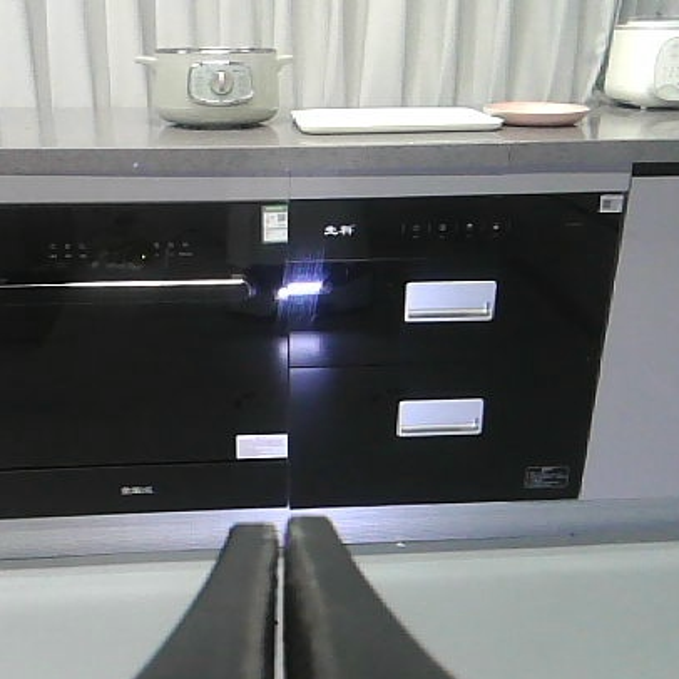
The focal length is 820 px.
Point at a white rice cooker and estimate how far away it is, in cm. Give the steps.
Location: (204, 87)
Endpoints: (151, 86), (278, 86)
Size in the image = 278 − 151 = 127 px
Real size ≈ 23.8 cm
Distance from the camera = focal length × real size / size in the image = 820 × 23.8 / 127 = 153.7 cm
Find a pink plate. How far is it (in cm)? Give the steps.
Location: (517, 112)
Endpoints: (489, 113), (586, 113)
Size in the image = 586 − 489 = 97 px
Real size ≈ 17.4 cm
Distance from the camera = focal length × real size / size in the image = 820 × 17.4 / 97 = 147.1 cm
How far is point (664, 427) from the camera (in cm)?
162.6
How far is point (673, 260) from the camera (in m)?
1.48
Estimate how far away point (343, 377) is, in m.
1.54
